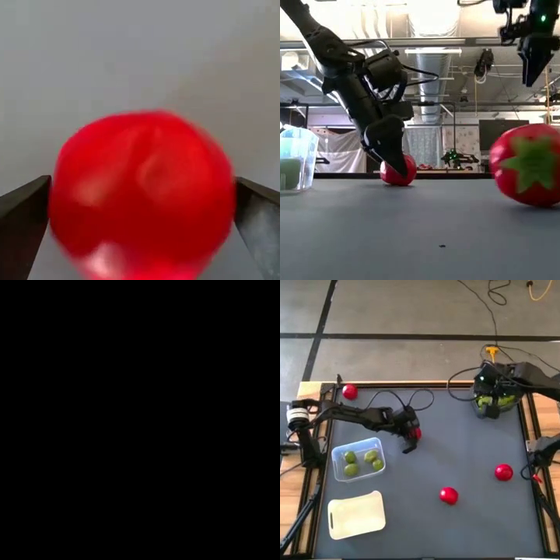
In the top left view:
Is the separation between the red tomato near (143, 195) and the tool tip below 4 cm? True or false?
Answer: true
